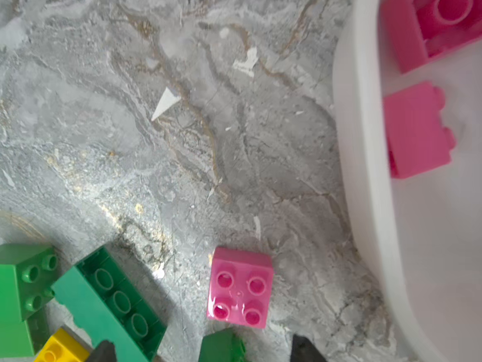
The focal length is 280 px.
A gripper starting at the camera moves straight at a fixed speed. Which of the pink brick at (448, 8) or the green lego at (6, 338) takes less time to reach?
the pink brick
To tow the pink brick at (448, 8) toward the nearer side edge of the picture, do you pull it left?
no
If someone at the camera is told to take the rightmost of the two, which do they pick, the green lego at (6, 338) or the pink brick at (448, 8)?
the pink brick
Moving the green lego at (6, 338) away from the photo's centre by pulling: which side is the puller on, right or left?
left
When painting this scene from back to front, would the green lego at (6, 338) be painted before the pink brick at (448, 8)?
yes
